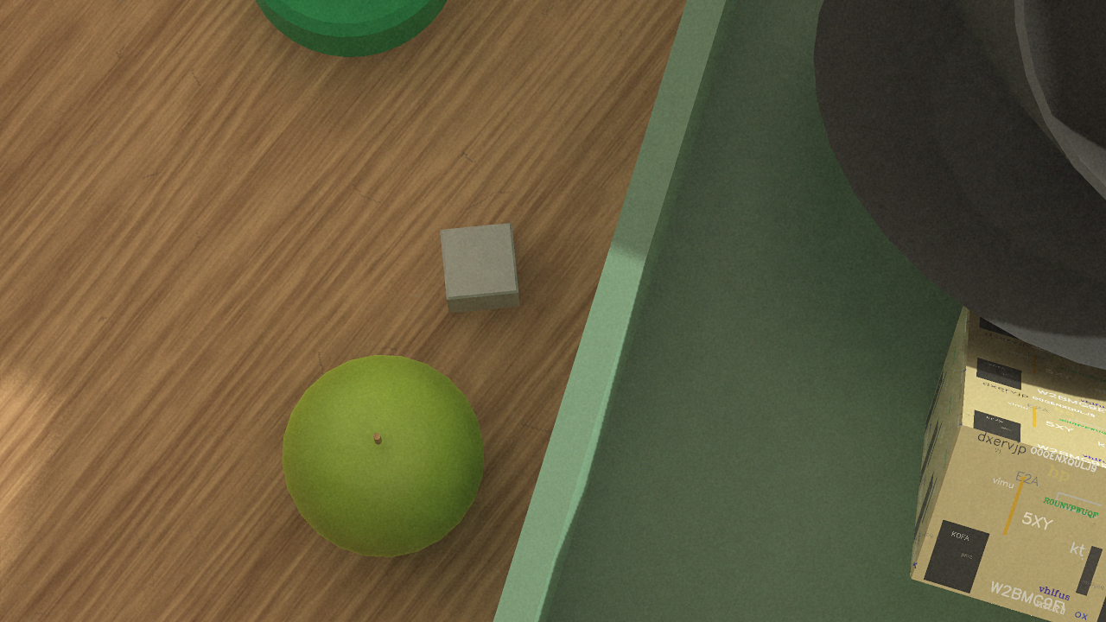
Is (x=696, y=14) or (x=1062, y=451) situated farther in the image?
(x=696, y=14)

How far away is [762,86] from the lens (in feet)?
3.983

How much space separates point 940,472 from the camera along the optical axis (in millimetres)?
1035

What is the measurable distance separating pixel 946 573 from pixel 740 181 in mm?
228

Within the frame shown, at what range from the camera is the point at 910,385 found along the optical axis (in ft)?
3.906

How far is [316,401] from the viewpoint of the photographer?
3.724ft

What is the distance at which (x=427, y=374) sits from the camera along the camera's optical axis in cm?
114.2

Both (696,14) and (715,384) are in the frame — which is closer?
(696,14)

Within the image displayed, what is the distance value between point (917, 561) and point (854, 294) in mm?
188

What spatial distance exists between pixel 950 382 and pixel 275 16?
292 millimetres

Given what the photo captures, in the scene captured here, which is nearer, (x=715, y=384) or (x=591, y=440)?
(x=591, y=440)

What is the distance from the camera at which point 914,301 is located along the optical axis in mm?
1197

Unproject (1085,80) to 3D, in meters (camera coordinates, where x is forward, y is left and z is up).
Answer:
(1.122, -0.188, 0.081)

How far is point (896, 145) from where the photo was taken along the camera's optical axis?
3.642 ft

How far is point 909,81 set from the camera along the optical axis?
44.57 inches

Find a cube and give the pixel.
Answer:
(479, 268)

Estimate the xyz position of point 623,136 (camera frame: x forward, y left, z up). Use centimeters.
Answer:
(121.3, -2.7, 6.7)

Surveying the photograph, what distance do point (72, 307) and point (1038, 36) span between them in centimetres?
37.5
